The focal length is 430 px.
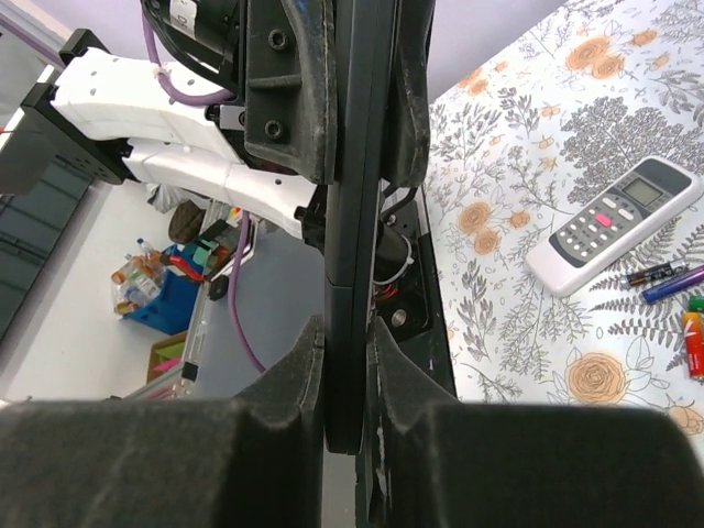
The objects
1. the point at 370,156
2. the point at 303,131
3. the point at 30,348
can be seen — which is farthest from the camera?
the point at 30,348

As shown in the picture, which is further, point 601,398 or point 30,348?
point 30,348

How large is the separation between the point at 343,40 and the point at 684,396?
1.011 ft

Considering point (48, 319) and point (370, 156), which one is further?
point (48, 319)

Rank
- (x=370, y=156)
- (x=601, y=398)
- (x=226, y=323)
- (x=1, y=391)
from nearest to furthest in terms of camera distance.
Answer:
1. (x=370, y=156)
2. (x=601, y=398)
3. (x=226, y=323)
4. (x=1, y=391)

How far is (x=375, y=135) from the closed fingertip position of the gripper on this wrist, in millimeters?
73

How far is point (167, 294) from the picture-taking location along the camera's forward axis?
217.5 centimetres

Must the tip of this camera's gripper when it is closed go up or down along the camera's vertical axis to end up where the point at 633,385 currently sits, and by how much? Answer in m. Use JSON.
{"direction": "down", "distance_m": 0.061}

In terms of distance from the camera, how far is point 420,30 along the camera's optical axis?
116 millimetres

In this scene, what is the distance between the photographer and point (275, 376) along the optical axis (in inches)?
3.61

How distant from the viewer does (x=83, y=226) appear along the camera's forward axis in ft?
7.560

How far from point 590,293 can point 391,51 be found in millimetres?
320

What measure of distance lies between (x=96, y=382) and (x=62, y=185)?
1.065 m

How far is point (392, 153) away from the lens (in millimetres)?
99

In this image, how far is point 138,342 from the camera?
2.266 metres

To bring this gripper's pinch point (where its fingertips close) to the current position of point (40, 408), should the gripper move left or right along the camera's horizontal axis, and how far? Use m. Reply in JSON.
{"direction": "left", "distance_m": 0.024}

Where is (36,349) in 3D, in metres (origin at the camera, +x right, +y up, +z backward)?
(-1.445, -0.368, -1.956)

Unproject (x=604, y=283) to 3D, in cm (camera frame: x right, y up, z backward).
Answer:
(20.0, -1.1, -34.1)

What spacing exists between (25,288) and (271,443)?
97.28 inches

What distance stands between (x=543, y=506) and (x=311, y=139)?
85mm

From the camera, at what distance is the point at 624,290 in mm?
328

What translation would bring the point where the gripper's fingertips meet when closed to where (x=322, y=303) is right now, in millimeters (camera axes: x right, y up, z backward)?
(-40, -29, -456)

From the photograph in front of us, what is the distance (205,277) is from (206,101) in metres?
0.648

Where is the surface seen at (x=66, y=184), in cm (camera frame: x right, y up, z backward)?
(-153.9, 45.5, -230.2)

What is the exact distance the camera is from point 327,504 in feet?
1.405

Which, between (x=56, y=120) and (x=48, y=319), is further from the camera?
(x=48, y=319)

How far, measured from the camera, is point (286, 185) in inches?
16.75
